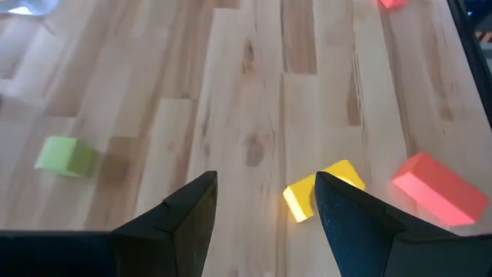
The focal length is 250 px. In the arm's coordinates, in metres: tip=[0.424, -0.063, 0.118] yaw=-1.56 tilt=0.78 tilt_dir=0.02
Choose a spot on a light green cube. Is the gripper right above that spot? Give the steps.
Light green cube: at (65, 158)
Going straight down, the gripper lands at: (261, 221)
Gap right in the picture ≈ -0.175 m
Gap up in the picture ≈ 0.051 m
Picture right, in the arm's axes = (cos(yaw), sin(yaw)) = (cos(-1.56), sin(-1.56)) = (0.011, -1.000)
Picture up, in the arm's axes = (-sin(yaw), cos(yaw)) = (1.000, 0.011)
Move = gap right × picture right + gap up × picture up = -0.175 × (0.011, -1.000) + 0.051 × (1.000, 0.011) = (0.049, 0.176) m
Goal = tip + move = (0.424, -0.063) + (0.049, 0.176) = (0.473, 0.113) m
Distance to move = √(0.049² + 0.176²) = 0.183 m
Lined up (within 0.02 m)? 0.183 ≥ 0.02, so no
